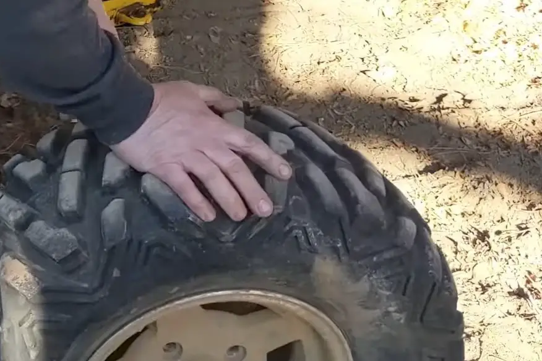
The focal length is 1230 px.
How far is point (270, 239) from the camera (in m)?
1.28
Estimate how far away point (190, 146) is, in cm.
130.0
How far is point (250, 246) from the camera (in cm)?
127.9
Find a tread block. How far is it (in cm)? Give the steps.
Position in the image: (273, 182)
Endpoints: (276, 213), (279, 133)
Size in pixels = √((279 − 276)² + (213 − 133)²) = 80 px
Real size ≈ 8.5 cm
Depth = focal length × real size ÷ size in pixels = 1230 × 8.5 ÷ 80 = 130.7 cm
